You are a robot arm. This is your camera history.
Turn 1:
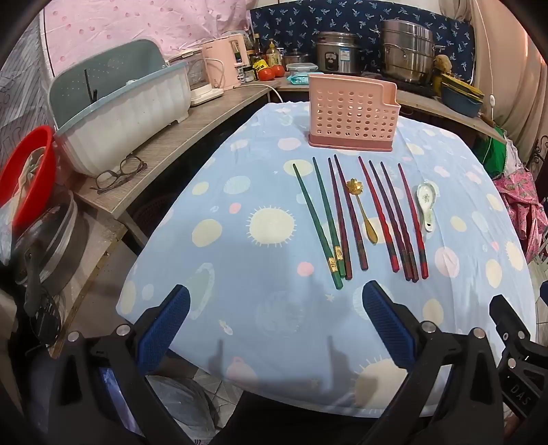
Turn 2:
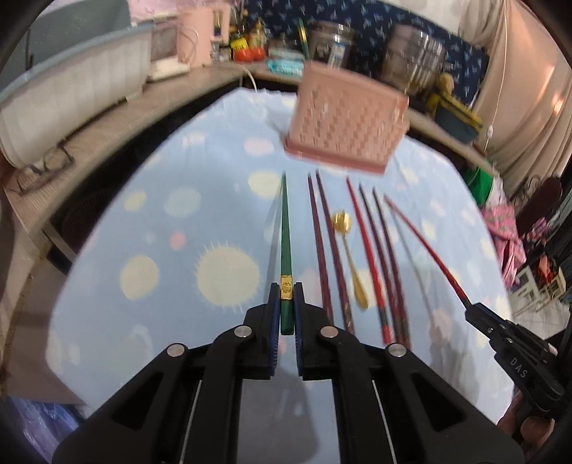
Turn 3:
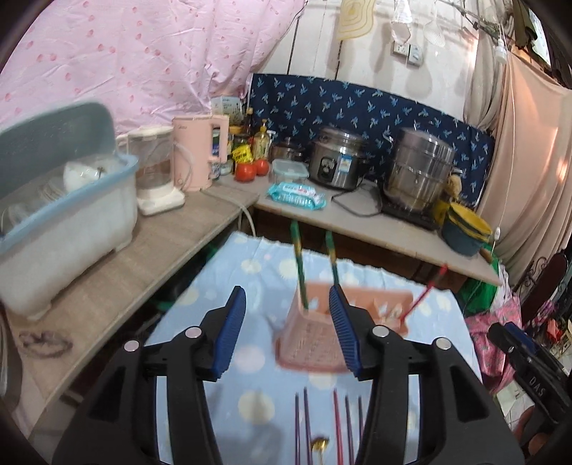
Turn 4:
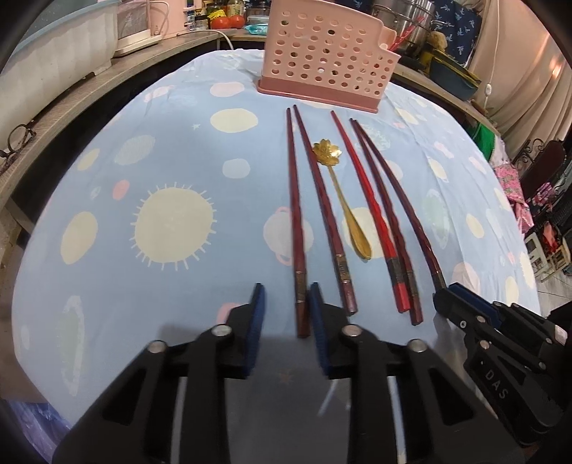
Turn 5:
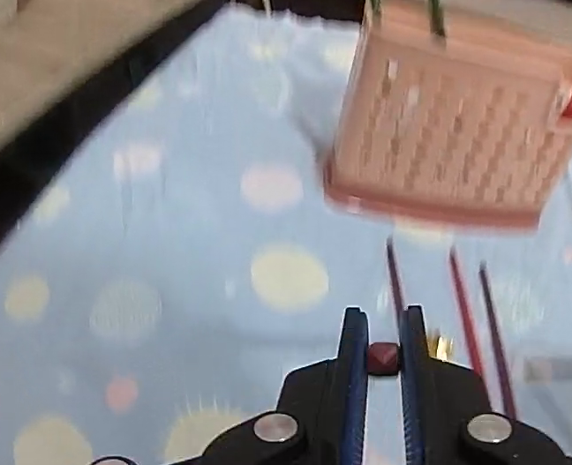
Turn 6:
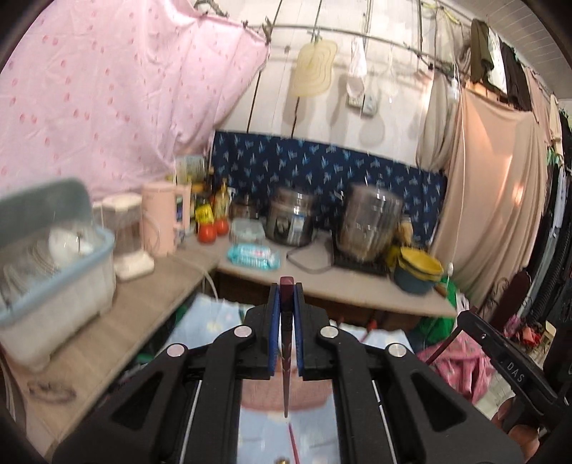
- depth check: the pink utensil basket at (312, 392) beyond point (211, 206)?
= no
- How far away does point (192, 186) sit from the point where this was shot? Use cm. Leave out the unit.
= 112.3
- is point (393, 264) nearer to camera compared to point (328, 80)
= no
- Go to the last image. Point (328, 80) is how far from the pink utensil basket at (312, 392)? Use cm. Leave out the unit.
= 121.4
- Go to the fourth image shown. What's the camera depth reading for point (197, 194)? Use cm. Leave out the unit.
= 15.6
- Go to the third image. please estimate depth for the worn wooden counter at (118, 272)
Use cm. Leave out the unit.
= 33.2
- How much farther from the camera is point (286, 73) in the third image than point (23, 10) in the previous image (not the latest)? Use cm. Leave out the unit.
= 55.2
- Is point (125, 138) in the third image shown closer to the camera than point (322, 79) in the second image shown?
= no
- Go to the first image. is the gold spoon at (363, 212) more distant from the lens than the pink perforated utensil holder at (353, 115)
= no
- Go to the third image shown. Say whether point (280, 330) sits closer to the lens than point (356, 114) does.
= yes
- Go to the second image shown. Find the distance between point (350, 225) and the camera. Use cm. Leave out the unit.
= 26.4
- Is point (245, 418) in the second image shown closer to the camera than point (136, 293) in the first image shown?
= yes
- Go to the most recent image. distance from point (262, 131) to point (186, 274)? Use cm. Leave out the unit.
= 101.3
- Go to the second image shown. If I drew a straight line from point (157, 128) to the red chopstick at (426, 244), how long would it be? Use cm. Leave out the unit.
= 50.1
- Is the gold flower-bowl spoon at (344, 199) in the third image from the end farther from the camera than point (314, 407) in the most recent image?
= no
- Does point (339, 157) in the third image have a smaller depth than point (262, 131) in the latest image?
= yes
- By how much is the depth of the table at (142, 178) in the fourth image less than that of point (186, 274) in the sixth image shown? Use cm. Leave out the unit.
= 48.5
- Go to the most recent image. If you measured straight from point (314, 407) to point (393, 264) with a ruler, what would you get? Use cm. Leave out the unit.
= 87.9
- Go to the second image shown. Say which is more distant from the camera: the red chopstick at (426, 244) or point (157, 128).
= point (157, 128)
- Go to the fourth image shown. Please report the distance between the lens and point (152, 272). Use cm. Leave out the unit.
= 12.1
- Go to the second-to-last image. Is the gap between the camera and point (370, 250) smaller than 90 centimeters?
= yes
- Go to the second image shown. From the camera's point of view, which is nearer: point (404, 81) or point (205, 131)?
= point (205, 131)
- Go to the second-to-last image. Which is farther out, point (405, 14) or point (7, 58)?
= point (7, 58)
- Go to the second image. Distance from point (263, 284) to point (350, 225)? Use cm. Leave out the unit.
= 13.1
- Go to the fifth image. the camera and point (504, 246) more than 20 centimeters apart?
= yes
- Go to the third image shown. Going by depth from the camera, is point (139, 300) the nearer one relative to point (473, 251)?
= yes
